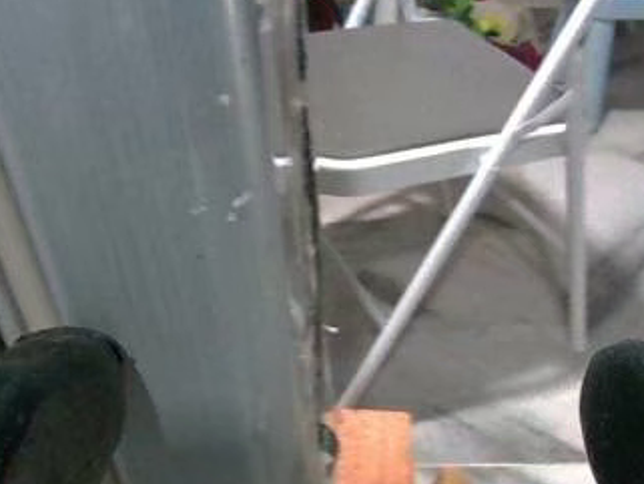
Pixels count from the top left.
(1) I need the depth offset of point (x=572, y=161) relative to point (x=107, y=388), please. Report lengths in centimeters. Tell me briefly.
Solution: by 84.6 cm
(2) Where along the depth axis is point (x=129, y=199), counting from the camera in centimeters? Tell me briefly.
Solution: About 9.1 cm from the camera.
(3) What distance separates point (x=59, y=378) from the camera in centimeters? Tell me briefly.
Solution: I'd estimate 8.2 cm.
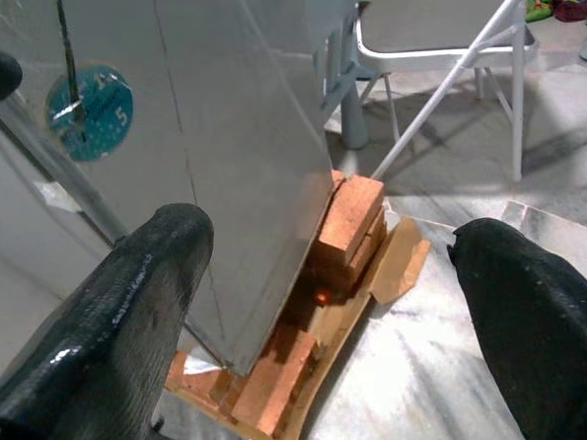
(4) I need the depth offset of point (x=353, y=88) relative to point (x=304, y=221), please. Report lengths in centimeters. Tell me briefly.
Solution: by 29.4 cm
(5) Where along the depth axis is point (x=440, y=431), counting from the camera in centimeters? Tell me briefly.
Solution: About 73.0 cm from the camera.
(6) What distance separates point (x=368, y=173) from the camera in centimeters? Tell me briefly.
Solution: I'd estimate 110.8 cm.
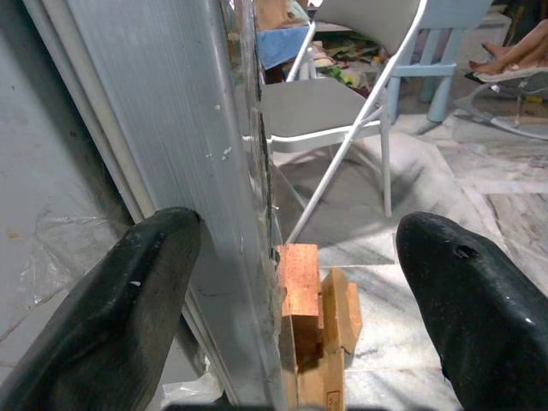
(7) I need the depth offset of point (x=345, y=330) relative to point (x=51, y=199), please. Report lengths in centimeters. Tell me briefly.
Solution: by 74.4 cm
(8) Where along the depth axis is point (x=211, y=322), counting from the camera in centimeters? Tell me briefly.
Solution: About 14.5 cm from the camera.
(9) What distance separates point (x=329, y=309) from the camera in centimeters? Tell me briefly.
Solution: I'd estimate 86.7 cm.
